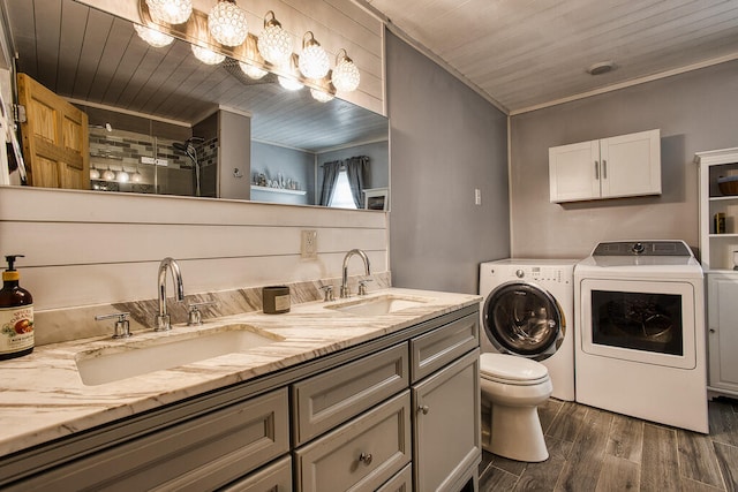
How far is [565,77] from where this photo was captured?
2850 mm

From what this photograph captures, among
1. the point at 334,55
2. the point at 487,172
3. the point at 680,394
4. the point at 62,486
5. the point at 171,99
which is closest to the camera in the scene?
the point at 62,486

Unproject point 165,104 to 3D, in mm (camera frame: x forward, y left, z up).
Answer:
(1205, 691, 481)

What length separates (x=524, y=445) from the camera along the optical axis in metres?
1.87

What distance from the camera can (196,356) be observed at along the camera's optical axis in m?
1.09

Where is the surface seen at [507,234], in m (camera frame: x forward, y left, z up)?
(3.51, -1.37, 0.11)

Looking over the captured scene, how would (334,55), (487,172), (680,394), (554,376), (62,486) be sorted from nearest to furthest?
(62,486) < (334,55) < (680,394) < (554,376) < (487,172)

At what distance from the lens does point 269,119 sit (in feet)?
4.86

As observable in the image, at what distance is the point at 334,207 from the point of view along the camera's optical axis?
173cm

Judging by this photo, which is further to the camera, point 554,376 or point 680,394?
point 554,376

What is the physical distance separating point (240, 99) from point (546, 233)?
2.96m

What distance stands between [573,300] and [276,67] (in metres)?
2.34

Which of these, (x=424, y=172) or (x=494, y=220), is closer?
(x=424, y=172)

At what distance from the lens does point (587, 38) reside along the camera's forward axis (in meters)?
2.29

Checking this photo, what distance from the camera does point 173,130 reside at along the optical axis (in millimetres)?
1220

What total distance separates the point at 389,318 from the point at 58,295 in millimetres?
954

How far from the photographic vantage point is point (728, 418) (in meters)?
2.22

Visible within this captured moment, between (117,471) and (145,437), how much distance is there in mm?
57

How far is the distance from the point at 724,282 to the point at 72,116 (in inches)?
139

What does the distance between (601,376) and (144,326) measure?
2.62 meters

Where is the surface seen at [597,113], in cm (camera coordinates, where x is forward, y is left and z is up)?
(308, -199, 115)

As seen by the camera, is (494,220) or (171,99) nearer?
(171,99)

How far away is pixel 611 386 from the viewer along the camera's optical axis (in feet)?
7.55
